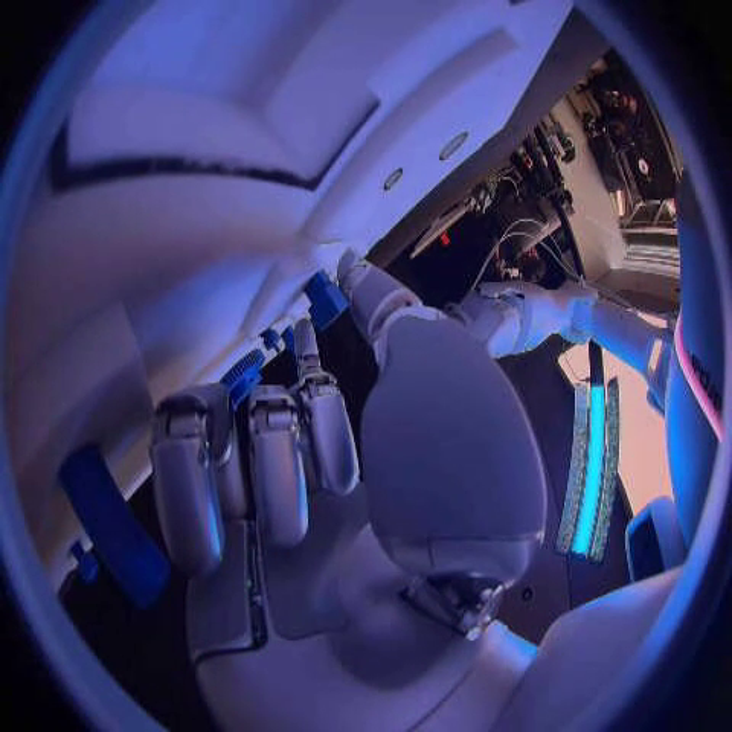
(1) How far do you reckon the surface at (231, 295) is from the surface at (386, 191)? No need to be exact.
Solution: About 9 cm apart.
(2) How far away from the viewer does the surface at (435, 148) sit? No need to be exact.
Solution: About 8 cm from the camera.
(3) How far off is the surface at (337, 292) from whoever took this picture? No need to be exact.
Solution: It's about 12 cm away.
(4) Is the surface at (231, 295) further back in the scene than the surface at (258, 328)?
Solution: No.
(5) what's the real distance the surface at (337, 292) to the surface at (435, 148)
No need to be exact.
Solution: approx 9 cm
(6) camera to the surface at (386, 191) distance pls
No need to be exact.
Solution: I'd estimate 9 cm.
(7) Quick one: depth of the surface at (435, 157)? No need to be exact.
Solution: Estimated at 9 cm.
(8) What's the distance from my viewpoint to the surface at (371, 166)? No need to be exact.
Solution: 7 cm or so.
